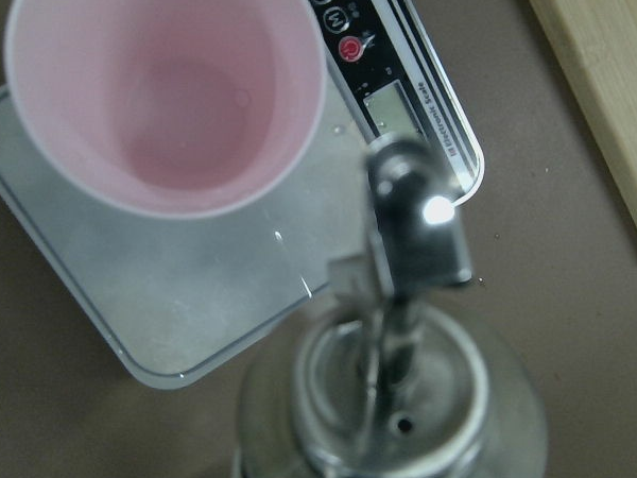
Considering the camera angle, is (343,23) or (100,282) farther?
(343,23)

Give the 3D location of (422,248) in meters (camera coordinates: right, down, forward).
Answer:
(0.023, 0.002, 0.107)

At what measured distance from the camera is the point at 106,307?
8.12 inches

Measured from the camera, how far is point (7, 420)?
23.9 centimetres

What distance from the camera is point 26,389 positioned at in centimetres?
23.9

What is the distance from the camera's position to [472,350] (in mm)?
151

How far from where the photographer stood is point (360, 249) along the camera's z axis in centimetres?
22.7

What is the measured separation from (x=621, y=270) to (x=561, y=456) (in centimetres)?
12.6

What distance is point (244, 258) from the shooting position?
0.216 meters

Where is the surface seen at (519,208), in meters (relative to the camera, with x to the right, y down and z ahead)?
(0.118, -0.018, 0.286)

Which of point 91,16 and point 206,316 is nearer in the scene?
point 91,16

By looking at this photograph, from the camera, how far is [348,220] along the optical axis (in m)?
0.226

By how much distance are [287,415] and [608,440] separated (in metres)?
0.283

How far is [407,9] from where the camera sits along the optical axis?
0.235 m

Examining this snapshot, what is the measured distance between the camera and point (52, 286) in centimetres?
23.6

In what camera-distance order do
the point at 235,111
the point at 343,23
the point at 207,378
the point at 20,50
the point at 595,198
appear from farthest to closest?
the point at 595,198 → the point at 207,378 → the point at 343,23 → the point at 235,111 → the point at 20,50

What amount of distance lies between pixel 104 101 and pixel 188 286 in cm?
8.1

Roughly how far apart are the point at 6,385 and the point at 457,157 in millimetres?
247

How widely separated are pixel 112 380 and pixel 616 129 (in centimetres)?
30.5

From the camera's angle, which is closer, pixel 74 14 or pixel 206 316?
pixel 74 14

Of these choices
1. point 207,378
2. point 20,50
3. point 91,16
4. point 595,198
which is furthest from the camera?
point 595,198

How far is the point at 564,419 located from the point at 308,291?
206 millimetres

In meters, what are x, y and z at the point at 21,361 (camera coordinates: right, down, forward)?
(-0.142, 0.059, 0.237)
